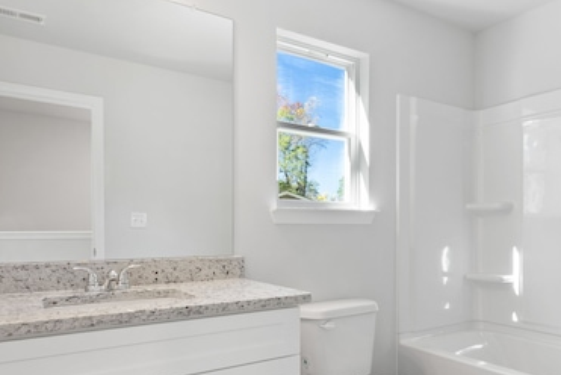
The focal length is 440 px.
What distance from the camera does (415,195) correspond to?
259cm

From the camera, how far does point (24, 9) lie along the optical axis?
5.58ft

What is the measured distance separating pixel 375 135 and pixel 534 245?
1.18 m

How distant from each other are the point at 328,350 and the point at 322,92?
138 centimetres

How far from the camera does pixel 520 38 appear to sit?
274 cm

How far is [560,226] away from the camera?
241 cm

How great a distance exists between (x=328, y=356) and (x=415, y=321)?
2.68 feet

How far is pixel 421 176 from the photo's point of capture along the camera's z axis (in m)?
2.63

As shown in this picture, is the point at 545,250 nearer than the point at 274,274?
No

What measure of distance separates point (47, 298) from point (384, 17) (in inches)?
88.1

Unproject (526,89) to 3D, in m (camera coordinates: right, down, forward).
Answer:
(1.52, -0.59, 2.68)

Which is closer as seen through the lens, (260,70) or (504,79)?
(260,70)

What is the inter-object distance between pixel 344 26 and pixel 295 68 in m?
0.35

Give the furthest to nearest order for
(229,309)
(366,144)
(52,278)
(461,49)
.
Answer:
(461,49), (366,144), (52,278), (229,309)

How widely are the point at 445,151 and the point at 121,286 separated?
81.7 inches

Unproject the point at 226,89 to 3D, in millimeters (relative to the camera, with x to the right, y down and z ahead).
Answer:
(-239, -429, 2038)

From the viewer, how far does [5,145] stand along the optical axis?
1.63 m

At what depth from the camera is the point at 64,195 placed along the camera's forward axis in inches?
66.8

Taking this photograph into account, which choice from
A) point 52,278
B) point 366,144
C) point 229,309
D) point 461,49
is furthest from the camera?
point 461,49

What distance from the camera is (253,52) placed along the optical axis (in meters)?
2.12

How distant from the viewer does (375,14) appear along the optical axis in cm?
256

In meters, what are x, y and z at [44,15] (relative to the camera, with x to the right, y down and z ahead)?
(-0.86, -0.62, 1.73)

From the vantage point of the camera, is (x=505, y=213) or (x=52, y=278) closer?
(x=52, y=278)
